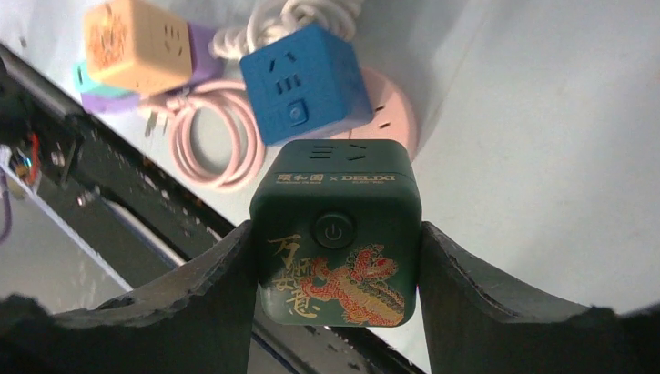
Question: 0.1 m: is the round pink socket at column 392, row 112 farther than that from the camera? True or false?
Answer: True

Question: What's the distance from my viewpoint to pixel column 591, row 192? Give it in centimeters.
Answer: About 25.1 cm

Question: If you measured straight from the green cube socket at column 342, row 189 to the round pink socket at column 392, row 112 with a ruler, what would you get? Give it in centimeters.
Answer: About 16.4 cm

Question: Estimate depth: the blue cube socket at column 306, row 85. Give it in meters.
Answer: About 0.229 m

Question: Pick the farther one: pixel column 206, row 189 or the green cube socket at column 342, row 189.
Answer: Pixel column 206, row 189

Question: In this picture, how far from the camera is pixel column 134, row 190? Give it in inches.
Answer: About 16.8 in

